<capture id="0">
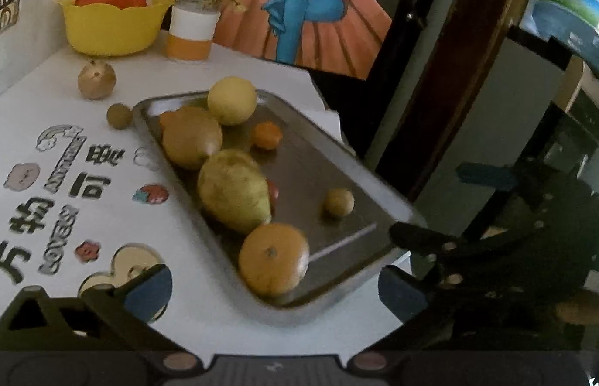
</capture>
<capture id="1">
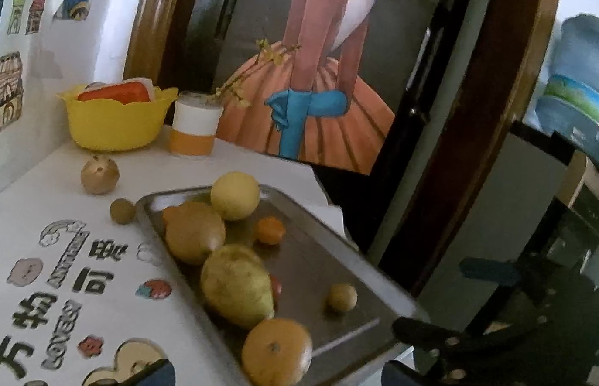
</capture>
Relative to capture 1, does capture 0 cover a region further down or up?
down
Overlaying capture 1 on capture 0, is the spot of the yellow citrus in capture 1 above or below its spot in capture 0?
below
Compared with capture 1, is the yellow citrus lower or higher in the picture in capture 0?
higher
